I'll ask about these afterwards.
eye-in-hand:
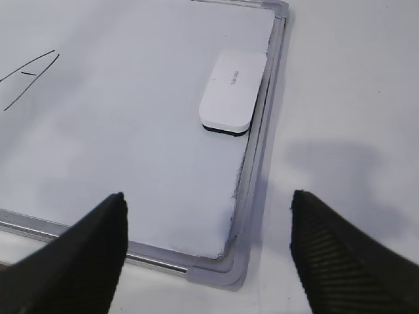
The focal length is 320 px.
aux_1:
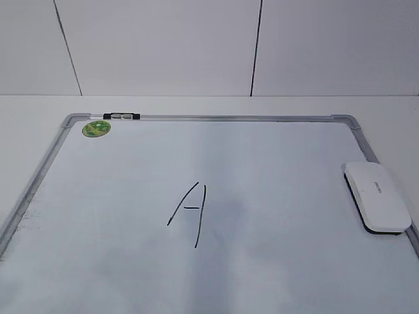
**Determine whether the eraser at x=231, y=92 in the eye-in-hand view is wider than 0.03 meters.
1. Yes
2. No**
1.

